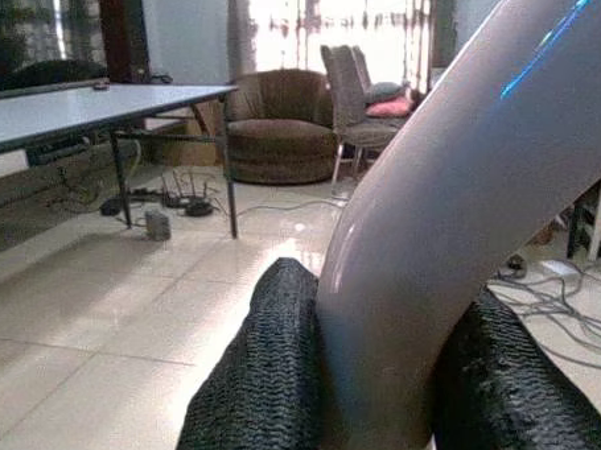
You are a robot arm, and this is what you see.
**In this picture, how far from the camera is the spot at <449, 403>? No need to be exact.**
Approximately 7 centimetres.

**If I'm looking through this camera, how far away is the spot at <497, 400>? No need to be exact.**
Approximately 6 centimetres.

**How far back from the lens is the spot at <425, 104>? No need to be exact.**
Approximately 7 centimetres.

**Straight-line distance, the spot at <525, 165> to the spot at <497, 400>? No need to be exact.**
Approximately 3 centimetres.

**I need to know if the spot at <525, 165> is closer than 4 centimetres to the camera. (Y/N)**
N.

